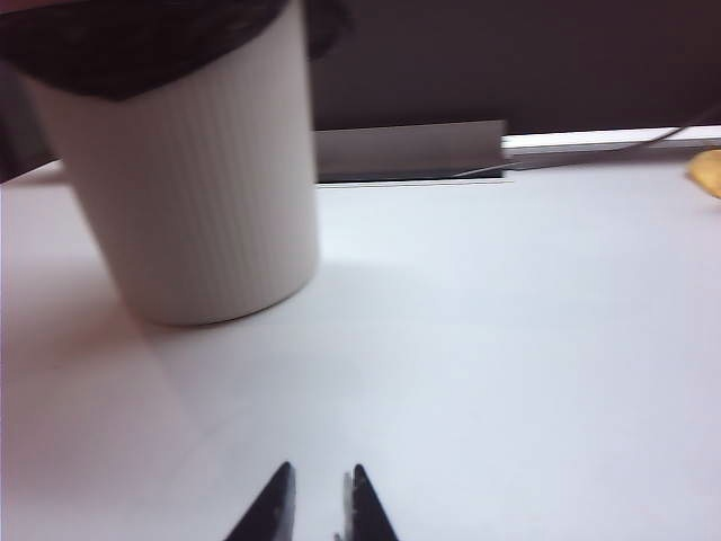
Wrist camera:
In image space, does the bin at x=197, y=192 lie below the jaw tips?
No

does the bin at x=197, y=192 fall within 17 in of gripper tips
Yes

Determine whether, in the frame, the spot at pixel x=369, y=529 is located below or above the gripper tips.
Below

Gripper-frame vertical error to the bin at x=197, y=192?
2.6 in down

